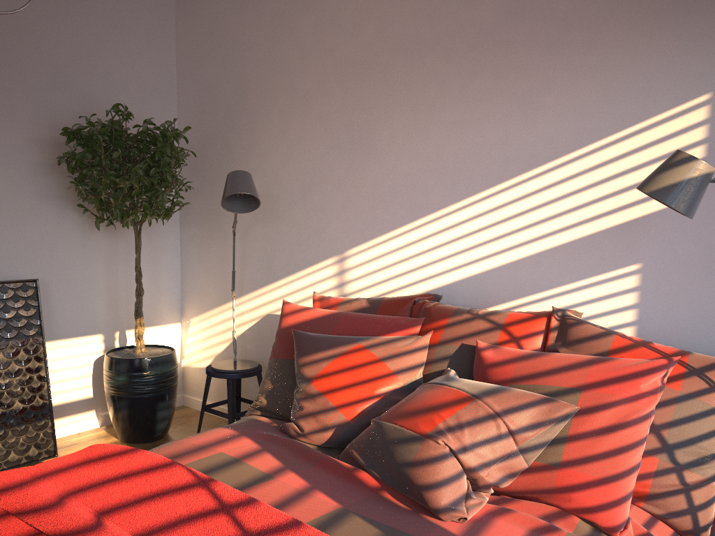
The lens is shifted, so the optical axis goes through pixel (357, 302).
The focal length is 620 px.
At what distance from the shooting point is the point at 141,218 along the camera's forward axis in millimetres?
3862

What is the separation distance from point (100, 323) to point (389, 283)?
1978mm

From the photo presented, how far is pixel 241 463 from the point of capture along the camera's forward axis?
2.10 meters

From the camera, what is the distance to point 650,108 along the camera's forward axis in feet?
7.92

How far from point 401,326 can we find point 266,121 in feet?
5.67

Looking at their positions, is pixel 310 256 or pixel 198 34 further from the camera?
pixel 198 34

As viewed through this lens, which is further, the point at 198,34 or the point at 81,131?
the point at 198,34

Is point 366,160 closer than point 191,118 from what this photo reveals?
Yes

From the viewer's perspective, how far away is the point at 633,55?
2433 mm

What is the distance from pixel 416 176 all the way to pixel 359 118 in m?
0.49

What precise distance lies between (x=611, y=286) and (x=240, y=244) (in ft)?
7.62

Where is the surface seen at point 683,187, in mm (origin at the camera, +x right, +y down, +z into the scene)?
(969, -341, 1836)

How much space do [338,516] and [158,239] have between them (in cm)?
300

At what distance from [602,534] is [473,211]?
157 cm

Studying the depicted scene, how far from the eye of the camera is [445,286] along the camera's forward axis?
3068 mm

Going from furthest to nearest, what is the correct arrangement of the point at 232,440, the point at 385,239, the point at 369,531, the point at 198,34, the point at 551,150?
the point at 198,34 > the point at 385,239 > the point at 551,150 > the point at 232,440 > the point at 369,531

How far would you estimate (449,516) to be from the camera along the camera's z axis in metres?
1.78

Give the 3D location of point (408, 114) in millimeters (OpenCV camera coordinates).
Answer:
(258, -945, 3107)

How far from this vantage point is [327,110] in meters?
3.44

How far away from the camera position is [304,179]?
3.60m

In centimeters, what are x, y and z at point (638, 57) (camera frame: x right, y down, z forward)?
(110, -96, 242)

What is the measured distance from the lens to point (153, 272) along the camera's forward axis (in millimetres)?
4259

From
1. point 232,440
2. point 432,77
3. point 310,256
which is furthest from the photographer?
point 310,256
